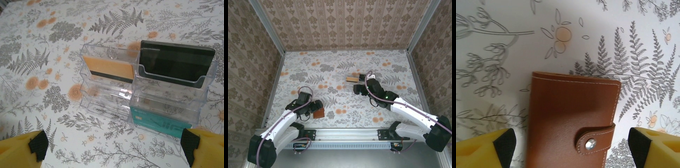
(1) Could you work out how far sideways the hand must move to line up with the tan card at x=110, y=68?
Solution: 0.4 centimetres to the left
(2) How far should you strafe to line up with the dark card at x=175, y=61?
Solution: 8.2 centimetres to the right
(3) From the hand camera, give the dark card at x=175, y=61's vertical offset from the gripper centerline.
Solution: 2.2 centimetres up
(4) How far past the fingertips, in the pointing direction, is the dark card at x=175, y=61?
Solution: ~10.5 centimetres
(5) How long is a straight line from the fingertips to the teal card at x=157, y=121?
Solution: ~13.8 centimetres
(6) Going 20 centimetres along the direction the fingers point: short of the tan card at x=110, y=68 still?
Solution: No
